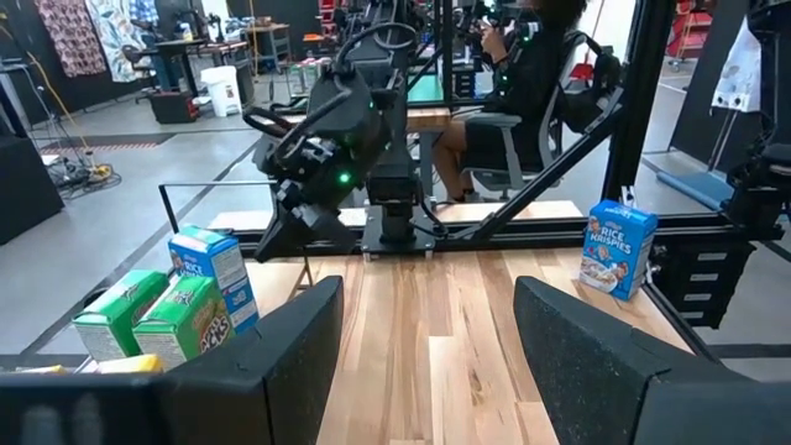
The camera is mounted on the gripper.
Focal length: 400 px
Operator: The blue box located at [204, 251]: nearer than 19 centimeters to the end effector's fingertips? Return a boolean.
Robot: false
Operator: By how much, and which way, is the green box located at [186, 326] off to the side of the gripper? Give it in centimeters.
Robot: Roughly 19.0 centimeters to the left for the green box located at [186, 326].
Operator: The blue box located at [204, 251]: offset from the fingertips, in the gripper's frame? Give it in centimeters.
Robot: Measured from the fingertips in gripper coordinates, the blue box located at [204, 251] lies 21.0 centimeters to the left, 10.9 centimeters down and 27.8 centimeters forward.
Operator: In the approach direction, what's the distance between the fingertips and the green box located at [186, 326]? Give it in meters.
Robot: The green box located at [186, 326]: 0.190 meters.
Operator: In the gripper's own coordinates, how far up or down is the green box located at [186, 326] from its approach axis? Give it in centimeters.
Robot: For the arm to point straight at the green box located at [186, 326], its up/down shift in gripper coordinates is 14.0 centimeters down.
